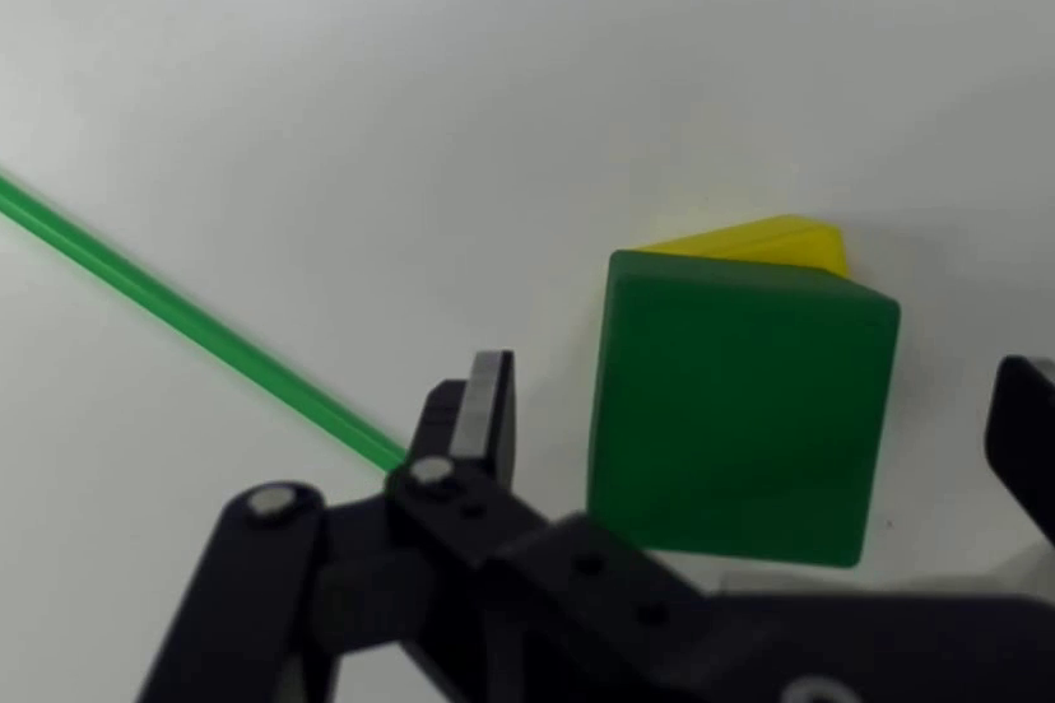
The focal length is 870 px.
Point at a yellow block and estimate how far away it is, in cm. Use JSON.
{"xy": [761, 243], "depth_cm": 21.5}
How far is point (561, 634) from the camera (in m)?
0.085
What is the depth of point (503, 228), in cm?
24.9
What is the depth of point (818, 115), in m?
0.243
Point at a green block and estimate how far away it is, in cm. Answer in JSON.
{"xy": [740, 410], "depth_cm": 18.0}
